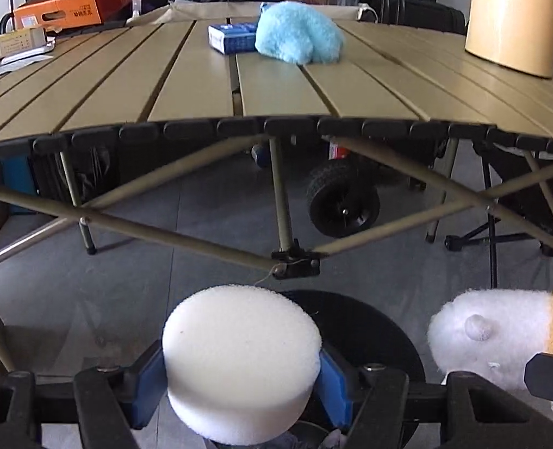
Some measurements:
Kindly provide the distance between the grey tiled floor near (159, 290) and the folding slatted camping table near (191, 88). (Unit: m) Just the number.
0.597
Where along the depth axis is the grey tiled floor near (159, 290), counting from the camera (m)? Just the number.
0.810
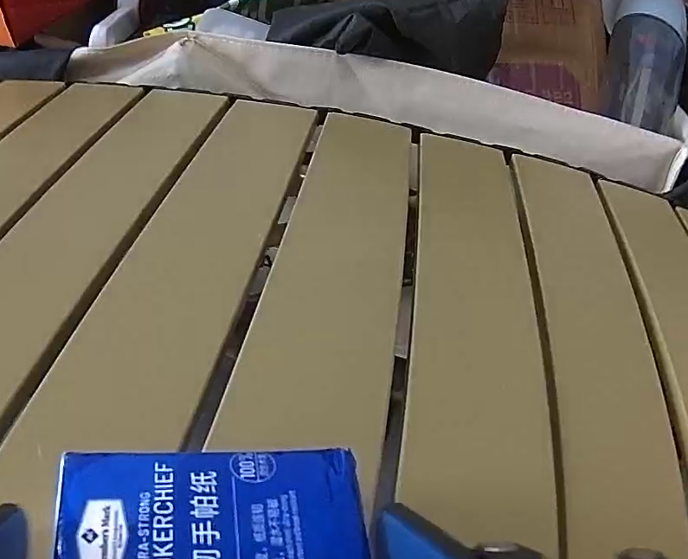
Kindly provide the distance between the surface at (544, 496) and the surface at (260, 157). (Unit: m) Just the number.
0.233
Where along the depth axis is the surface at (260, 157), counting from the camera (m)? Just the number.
0.349
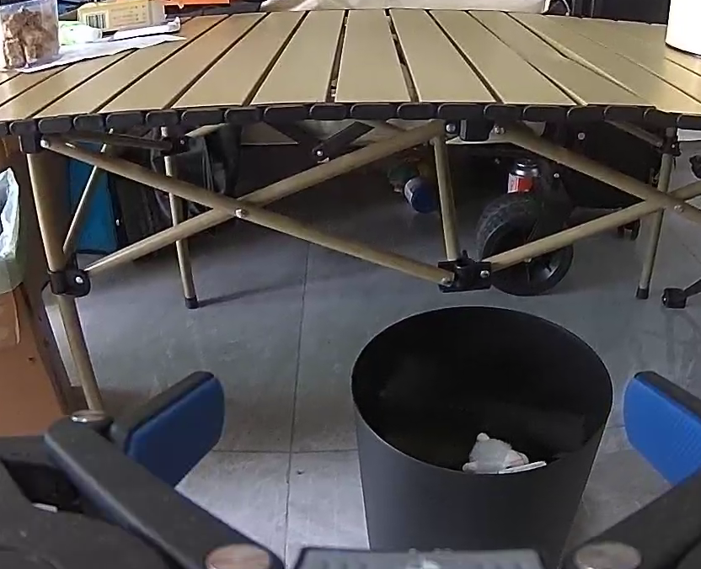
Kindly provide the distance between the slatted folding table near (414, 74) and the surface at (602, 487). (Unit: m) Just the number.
0.557
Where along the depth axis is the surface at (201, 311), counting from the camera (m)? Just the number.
1.106
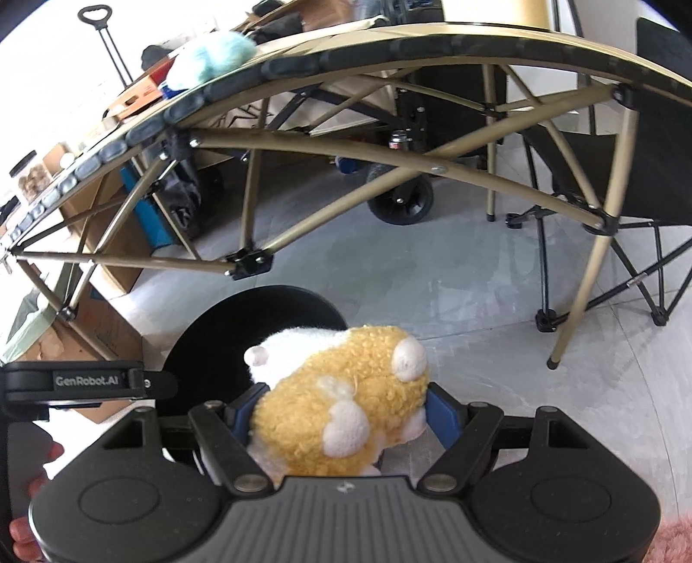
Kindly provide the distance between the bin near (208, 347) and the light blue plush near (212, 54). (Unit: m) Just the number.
0.328
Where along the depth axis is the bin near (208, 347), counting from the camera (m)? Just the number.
0.364
